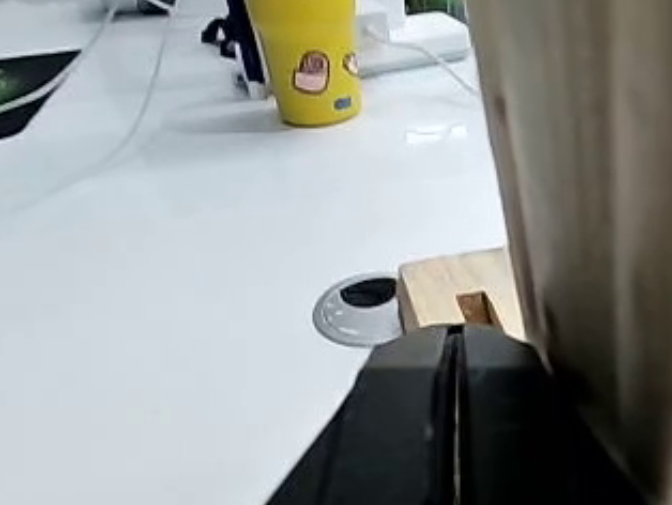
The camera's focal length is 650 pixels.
The spot at pixel (5, 354) is how far from the camera?
A) 0.108 m B) 0.330 m C) 0.189 m D) 0.578 m
-> B
Identify the one closer to the camera: the spot at pixel (373, 67) or the spot at pixel (268, 41).
A) the spot at pixel (373, 67) B) the spot at pixel (268, 41)
-> B
Could you estimate how far the spot at pixel (257, 144) is from the camera?
A) 0.523 m B) 1.047 m
-> A
Quick one: depth of the spot at pixel (123, 392)?
A) 0.609 m B) 0.292 m C) 0.422 m
-> B
Is the spot at pixel (448, 93) out past 0.2 m from the camera?
A) Yes B) No
-> A
Is the spot at pixel (315, 221) more distant from the camera than 0.5 m?
A) Yes B) No
-> B
Estimate the distance that separates the spot at pixel (257, 144) and the spot at pixel (123, 392).
A) 0.273 m B) 0.158 m C) 0.092 m D) 0.053 m
-> A
